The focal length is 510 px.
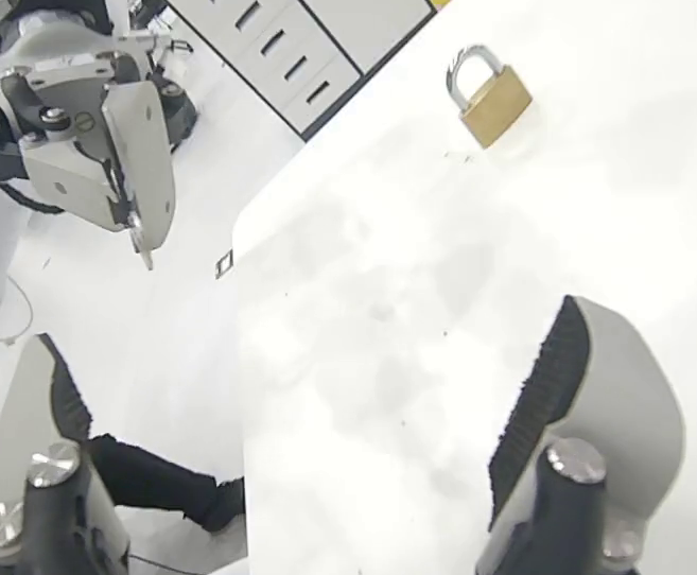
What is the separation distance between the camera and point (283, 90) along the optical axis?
2219 mm

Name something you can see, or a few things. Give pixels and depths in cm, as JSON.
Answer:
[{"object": "brass padlock", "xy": [487, 97], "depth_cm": 35.7}]

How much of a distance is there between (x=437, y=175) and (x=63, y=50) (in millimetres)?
263

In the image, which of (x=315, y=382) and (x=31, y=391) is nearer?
(x=31, y=391)

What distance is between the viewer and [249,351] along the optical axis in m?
0.436

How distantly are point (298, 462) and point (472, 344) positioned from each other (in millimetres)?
135

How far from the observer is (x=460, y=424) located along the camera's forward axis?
26.8 cm

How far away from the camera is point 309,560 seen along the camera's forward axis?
0.925 ft

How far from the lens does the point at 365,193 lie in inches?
17.53

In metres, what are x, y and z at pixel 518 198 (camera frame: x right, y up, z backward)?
(0.102, 0.053, -0.327)

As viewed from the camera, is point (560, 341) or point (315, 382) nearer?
point (560, 341)

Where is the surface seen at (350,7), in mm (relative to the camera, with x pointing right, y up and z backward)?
(12, 1093, -2048)

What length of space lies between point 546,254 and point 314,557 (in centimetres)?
21.1

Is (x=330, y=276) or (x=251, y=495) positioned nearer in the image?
(x=251, y=495)

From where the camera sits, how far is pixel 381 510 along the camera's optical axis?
270 mm

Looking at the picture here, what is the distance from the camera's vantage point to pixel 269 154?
8.675 feet

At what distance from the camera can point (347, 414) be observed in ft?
1.062

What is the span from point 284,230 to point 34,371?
0.425 m
